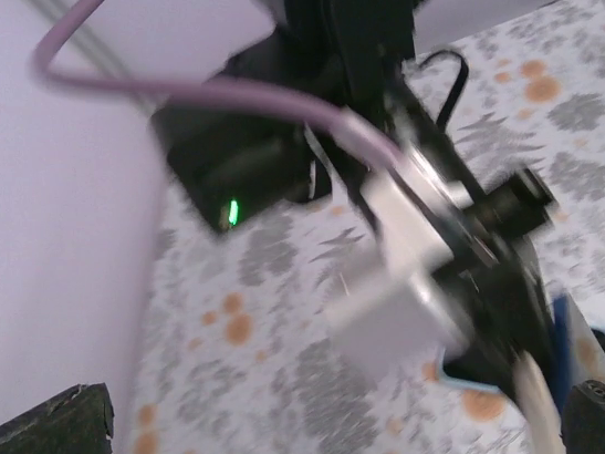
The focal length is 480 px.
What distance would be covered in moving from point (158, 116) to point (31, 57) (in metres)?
0.556

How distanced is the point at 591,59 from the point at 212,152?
1.856 feet

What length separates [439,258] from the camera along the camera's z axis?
0.476 ft

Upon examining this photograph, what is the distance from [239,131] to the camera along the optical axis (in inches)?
8.44

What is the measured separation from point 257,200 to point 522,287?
4.87 inches

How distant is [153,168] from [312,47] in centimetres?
68.2

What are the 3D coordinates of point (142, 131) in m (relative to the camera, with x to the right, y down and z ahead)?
(-0.272, -0.162, 0.832)

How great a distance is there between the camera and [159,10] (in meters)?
0.718

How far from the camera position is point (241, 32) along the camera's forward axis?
744 millimetres

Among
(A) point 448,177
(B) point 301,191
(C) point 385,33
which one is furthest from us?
(B) point 301,191

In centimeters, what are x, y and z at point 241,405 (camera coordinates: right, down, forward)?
(-7.1, 20.8, 55.6)

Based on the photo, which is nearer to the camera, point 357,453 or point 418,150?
point 418,150

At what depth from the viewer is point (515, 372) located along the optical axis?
7.82 inches

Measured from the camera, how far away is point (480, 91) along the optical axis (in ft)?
2.064

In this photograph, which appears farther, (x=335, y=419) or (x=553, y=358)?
(x=335, y=419)

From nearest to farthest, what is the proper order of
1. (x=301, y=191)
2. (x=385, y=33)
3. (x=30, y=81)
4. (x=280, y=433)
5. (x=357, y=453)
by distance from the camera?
(x=385, y=33) → (x=301, y=191) → (x=357, y=453) → (x=280, y=433) → (x=30, y=81)

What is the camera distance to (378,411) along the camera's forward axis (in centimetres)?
48.1

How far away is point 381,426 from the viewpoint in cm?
47.2

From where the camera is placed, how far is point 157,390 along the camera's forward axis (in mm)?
622

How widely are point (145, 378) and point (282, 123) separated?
528 mm

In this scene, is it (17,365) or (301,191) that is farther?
(17,365)

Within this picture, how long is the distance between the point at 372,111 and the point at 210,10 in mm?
589

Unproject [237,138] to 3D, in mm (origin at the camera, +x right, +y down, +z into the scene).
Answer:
(-29, -39, 216)
